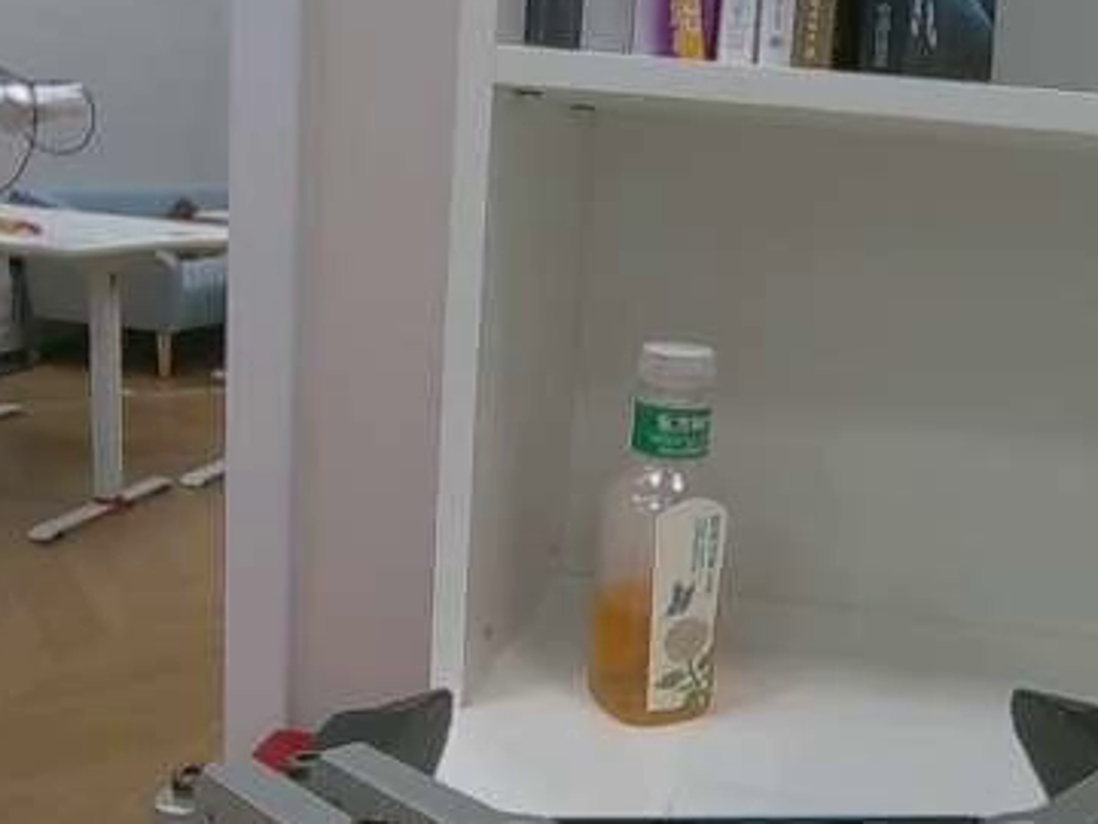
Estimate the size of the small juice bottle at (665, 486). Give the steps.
True size ≈ 20.6 cm
Edges: (649, 725), (675, 342)
Apparent size = √((675 - 649)² + (725 - 342)²) = 384 px
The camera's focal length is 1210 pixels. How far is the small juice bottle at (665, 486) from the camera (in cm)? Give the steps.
Depth = focal length × true size / apparent size = 1210 × 20.6 / 384 = 64.9 cm
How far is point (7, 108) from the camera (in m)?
2.698
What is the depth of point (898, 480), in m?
0.835
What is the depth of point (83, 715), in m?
2.174
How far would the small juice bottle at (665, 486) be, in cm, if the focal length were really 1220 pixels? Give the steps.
Depth = focal length × true size / apparent size = 1220 × 20.6 / 384 = 65.4 cm
